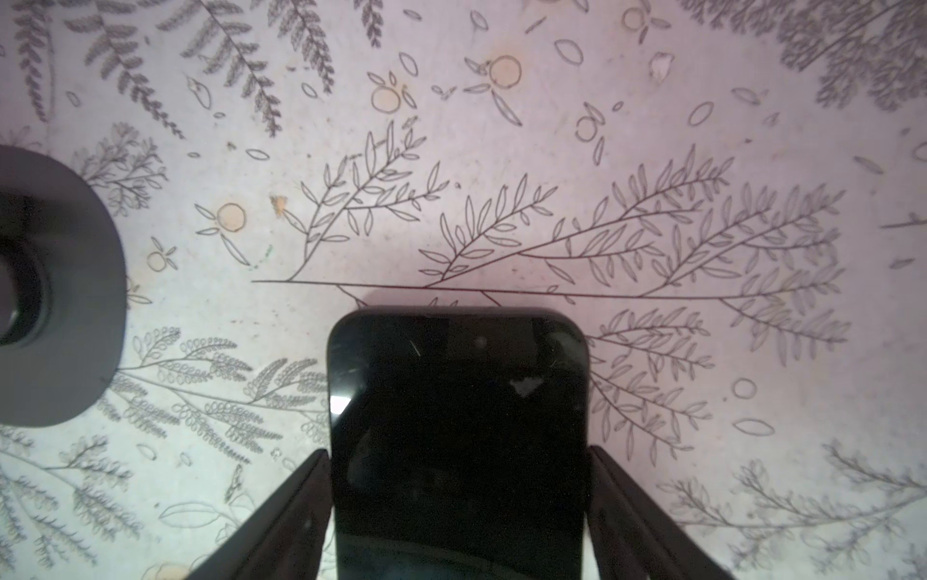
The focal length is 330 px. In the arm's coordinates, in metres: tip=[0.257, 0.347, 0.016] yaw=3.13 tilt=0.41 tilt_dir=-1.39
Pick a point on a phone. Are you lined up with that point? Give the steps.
Phone: pixel (458, 395)
Where the gripper would land: (454, 467)
Gap right in the image ≈ 0.002 m
Gap up in the image ≈ 0.022 m
Image right, in the arm's axes = (cos(yaw), sin(yaw)) = (cos(3.13), sin(3.13)) = (-1.000, 0.012)
Image up, in the arm's axes = (-sin(yaw), cos(yaw)) = (-0.012, -1.000)
Move = gap right · image right + gap up · image up = 0.002 · (-1.000, 0.012) + 0.022 · (-0.012, -1.000) = (-0.002, -0.022) m
Target = tip + move = (0.257, 0.347) + (-0.002, -0.022) = (0.255, 0.325) m
Length of the move = √((-0.002)² + (-0.022)²) = 0.022 m
Lined up (within 0.02 m)? 0.022 ≥ 0.02, so no
